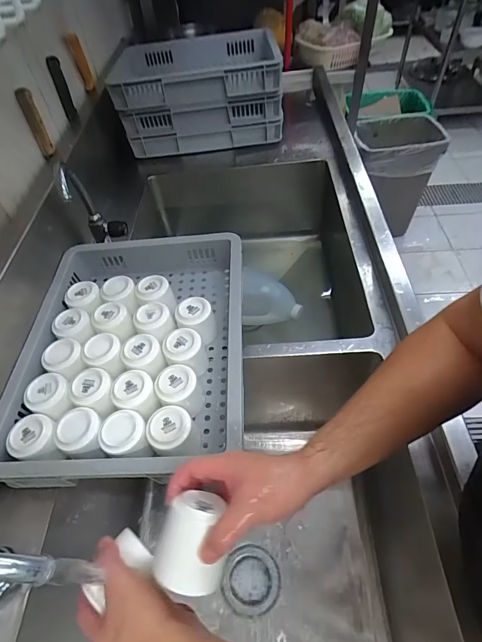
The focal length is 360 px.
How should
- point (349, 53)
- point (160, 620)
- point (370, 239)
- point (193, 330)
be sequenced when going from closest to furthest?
1. point (160, 620)
2. point (193, 330)
3. point (370, 239)
4. point (349, 53)

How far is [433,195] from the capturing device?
7.235ft

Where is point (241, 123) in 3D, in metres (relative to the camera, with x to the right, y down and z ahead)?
(0.001, -0.548, 1.010)

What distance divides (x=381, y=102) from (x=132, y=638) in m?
2.27

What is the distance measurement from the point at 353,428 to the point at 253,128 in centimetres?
93.9

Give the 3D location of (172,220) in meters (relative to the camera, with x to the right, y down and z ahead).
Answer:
(-0.218, -0.321, 1.167)

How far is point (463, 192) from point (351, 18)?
4.653 ft

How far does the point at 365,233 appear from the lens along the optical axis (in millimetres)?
800

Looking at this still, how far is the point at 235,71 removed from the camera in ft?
2.89

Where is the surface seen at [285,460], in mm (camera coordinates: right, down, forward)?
(45, 140, 367)

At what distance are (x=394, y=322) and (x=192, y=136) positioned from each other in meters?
0.76

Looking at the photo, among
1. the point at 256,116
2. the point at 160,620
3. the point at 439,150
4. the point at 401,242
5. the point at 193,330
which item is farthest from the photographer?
the point at 401,242

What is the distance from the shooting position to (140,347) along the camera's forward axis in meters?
0.58

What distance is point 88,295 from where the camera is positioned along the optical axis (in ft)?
2.18

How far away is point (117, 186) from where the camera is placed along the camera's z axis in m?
1.03

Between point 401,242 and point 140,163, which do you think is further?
point 401,242

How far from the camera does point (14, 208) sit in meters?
0.67

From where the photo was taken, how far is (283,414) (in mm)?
895

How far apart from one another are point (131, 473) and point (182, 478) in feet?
0.38

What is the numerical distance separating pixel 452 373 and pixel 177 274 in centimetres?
55.2

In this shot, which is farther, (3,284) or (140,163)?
(140,163)

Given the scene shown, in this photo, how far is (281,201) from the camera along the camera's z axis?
1114 millimetres

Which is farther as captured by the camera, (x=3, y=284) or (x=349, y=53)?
(x=349, y=53)
